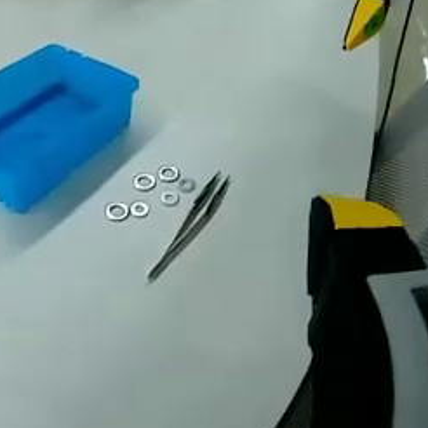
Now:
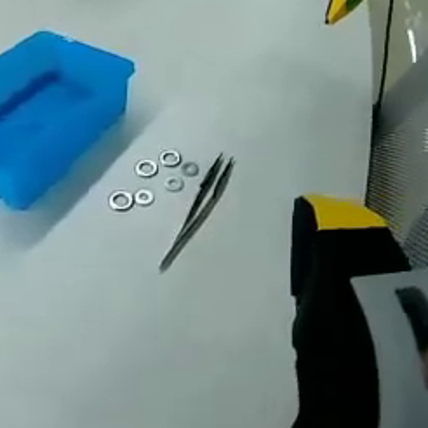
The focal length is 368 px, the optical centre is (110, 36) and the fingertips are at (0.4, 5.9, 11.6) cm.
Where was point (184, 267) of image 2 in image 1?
[176, 279]
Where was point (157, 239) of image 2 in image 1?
[149, 250]
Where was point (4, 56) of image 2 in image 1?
[14, 66]
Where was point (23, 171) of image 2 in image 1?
[25, 177]
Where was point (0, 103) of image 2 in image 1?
[8, 111]
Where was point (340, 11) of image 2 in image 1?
[358, 36]
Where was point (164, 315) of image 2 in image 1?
[151, 324]
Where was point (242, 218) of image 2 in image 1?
[237, 233]
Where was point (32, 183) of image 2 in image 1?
[32, 189]
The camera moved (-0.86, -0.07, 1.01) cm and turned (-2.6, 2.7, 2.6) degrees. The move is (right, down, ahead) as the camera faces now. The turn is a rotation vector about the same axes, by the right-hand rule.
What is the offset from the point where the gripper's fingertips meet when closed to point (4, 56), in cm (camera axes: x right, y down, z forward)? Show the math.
Same point in image 1: (14, 66)
Lens distortion: small
Without the rotation = (14, 66) rotated by (2.6, -2.7, -2.6) degrees = (-3, 54)
Shift in x = -3 − 4 = -7 px, too small to triangulate
Estimated depth ≈ 35.0 cm
Right of the camera ≈ -10.4 cm
Down from the camera ≈ 2.0 cm
Offset = (right, down, depth) − fingertips = (-10.4, 2.0, 35.0) − (0.4, 5.9, 11.6) = (-10.8, -3.9, 23.4) cm
Between the fingers? no
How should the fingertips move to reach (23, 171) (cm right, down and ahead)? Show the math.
Same point in image 1: (25, 177)
Lens distortion: too large to triangulate
Estimated depth ≈ 23.6 cm
Right of the camera ≈ -6.0 cm
Down from the camera ≈ 9.3 cm
Offset = (right, down, depth) − fingertips = (-6.0, 9.3, 23.6) − (0.4, 5.9, 11.6) = (-6.4, 3.4, 12.0) cm
Between the fingers? no
